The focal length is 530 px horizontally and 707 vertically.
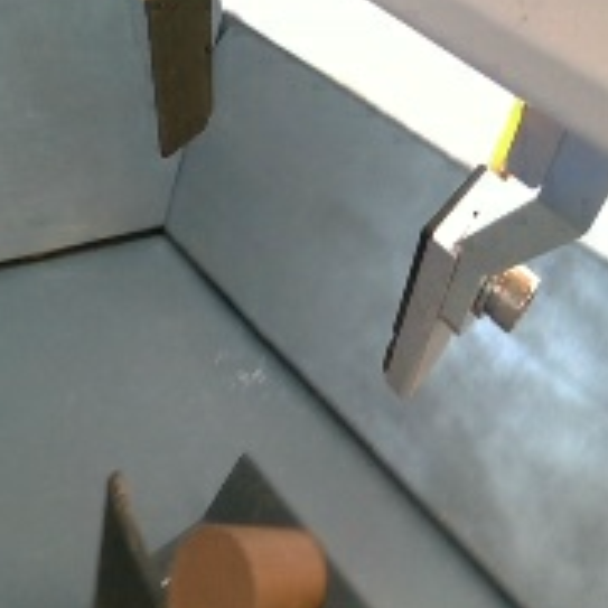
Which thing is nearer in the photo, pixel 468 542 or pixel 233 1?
pixel 468 542

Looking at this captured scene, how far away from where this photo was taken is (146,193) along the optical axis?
52.9 cm

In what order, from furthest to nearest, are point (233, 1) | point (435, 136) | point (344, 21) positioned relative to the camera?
point (233, 1) → point (344, 21) → point (435, 136)

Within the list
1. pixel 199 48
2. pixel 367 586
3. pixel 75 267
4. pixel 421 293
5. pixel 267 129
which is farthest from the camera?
pixel 267 129

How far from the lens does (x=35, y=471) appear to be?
304 millimetres

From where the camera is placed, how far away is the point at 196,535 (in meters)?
0.21

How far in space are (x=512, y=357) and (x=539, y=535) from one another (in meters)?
0.10

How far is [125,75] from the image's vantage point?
522 mm

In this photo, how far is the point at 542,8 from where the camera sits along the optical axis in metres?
0.07

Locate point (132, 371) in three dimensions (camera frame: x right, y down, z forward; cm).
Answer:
(-13.2, 3.9, 39.4)

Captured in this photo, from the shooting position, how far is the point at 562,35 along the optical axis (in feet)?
0.21

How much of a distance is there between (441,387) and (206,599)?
0.26 metres

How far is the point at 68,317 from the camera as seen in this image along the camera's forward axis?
1.343 ft

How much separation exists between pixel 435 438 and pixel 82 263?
1.064ft

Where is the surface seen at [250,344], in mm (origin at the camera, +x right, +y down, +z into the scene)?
(-49, 27, 471)

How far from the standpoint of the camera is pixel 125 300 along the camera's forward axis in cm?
45.0

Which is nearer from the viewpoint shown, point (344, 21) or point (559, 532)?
point (559, 532)

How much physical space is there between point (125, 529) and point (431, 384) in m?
0.27

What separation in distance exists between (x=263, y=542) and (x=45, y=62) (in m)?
0.40

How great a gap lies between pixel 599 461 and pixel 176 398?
11.84 inches

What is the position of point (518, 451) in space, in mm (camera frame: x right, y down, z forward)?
(154, 80, 391)

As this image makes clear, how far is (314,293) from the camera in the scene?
47.2 cm

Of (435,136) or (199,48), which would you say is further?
(435,136)
